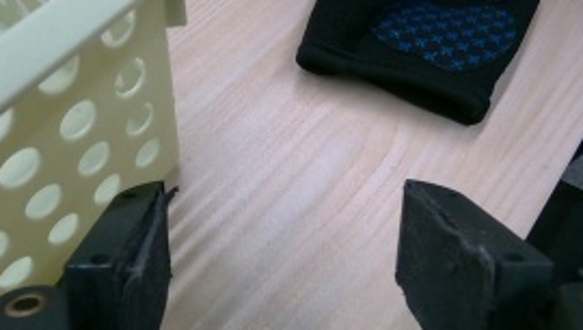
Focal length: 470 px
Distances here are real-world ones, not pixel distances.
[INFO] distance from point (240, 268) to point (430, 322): 0.06 metres
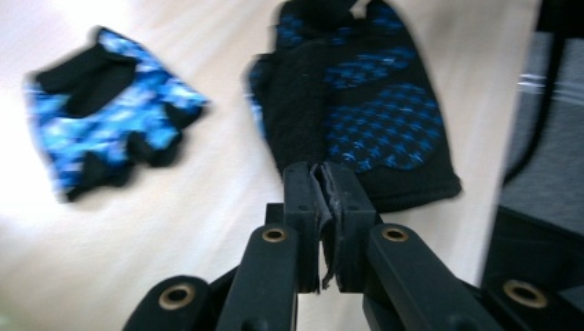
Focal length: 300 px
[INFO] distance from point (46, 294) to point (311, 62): 0.15 metres
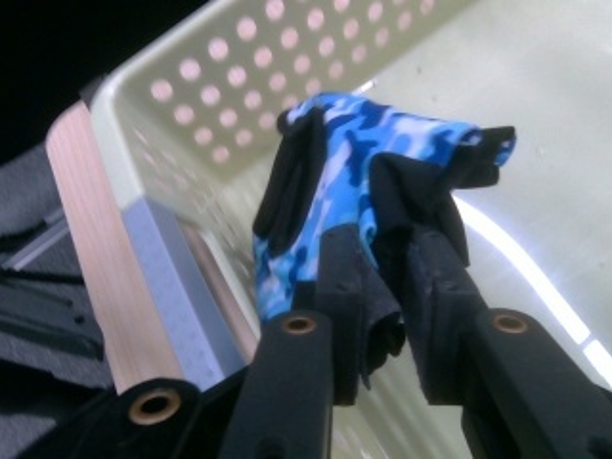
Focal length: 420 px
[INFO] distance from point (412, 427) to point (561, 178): 0.12 metres
